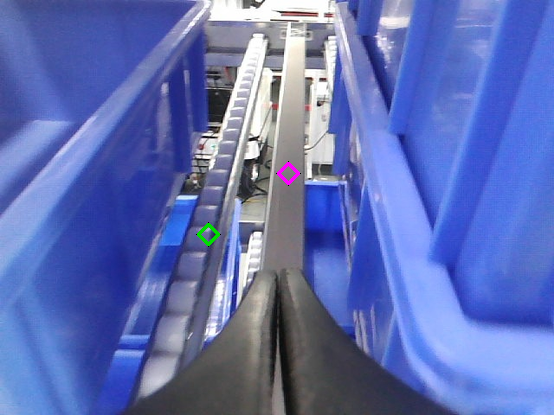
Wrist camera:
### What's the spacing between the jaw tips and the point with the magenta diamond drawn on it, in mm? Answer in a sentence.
The gap between the jaw tips and the point with the magenta diamond drawn on it is about 388 mm.

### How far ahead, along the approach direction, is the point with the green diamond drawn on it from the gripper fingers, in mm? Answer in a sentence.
The approach depth from the fingertips to the point with the green diamond drawn on it is about 280 mm.

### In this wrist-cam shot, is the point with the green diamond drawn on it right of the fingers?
No.

